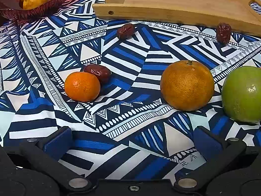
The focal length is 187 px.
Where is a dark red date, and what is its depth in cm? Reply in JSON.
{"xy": [99, 72], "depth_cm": 19.3}
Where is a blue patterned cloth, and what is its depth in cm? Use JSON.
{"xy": [35, 106], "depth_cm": 16.1}
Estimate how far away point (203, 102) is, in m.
0.159
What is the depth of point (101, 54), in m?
0.239
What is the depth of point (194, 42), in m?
0.256
